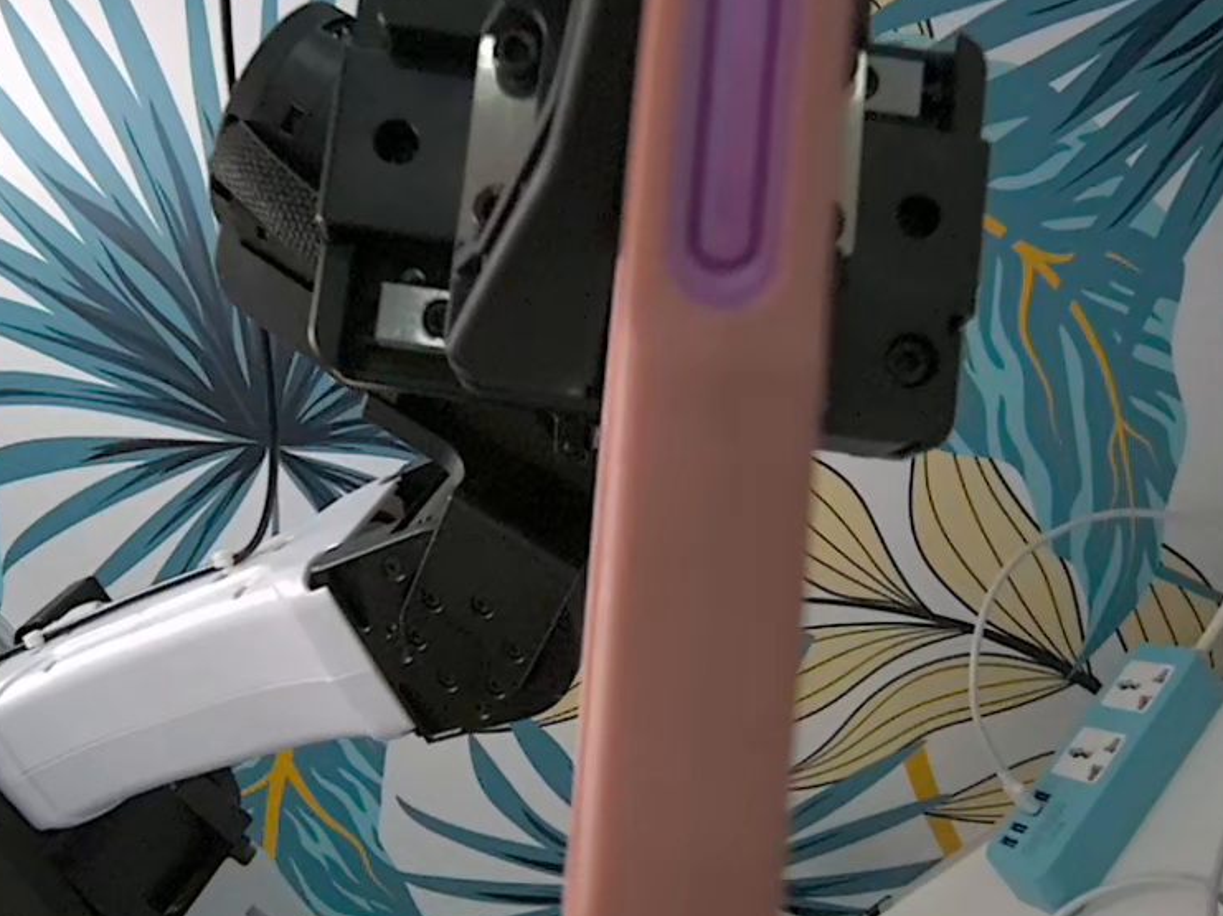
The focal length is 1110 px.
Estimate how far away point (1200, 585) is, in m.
0.704
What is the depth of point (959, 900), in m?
0.659
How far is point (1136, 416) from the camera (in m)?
0.676
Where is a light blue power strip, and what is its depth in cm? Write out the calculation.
Pixel: (1093, 796)
Edge pixels: (1023, 899), (1190, 651)
Size in the image = √((1190 − 1023)² + (899 − 651)²) = 299 px
Physical size ≈ 16.3 cm
Distance from the camera = focal length × physical size ÷ size in the image = 1110 × 16.3 ÷ 299 = 60.5 cm
